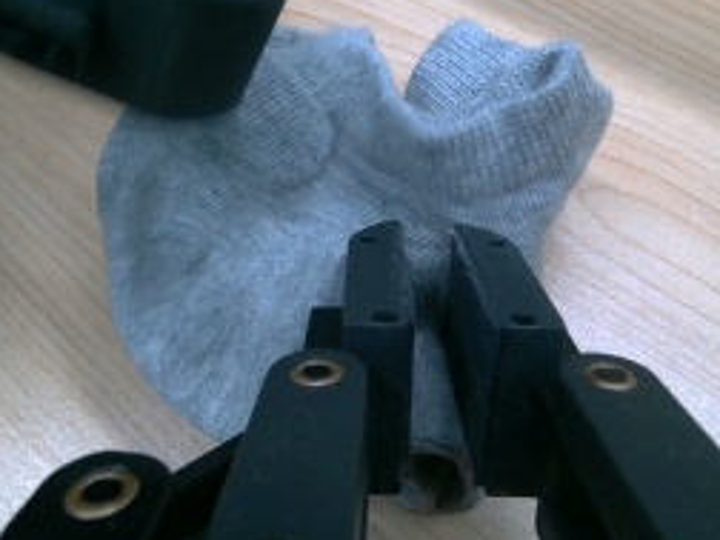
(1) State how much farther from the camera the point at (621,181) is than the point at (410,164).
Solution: approximately 3.9 cm
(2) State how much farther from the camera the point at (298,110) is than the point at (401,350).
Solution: approximately 2.8 cm
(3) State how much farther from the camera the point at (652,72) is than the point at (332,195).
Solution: approximately 4.6 cm
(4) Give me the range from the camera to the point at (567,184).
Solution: approximately 9.7 cm
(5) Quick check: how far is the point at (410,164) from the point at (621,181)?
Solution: approximately 6.3 cm
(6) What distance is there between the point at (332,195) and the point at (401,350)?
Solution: approximately 3.9 cm
